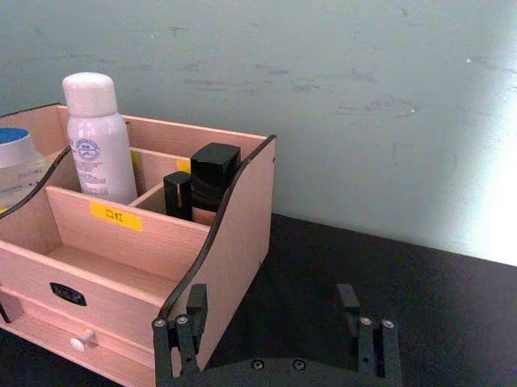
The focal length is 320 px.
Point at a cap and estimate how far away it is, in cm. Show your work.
Position in the image: (90, 97)
Edges: (89, 72), (89, 116)
Apparent span = 116 − 72 = 44 px
Actual span ≈ 3.2 cm
Distance = focal length × actual span ÷ apparent span = 320 × 3.2 ÷ 44 = 23.3 cm
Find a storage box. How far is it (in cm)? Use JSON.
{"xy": [102, 266], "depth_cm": 27.0}
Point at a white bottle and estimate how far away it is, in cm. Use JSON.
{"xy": [98, 132], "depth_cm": 24.2}
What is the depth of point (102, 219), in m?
0.254
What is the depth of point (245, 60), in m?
0.369
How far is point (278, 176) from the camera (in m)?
0.424
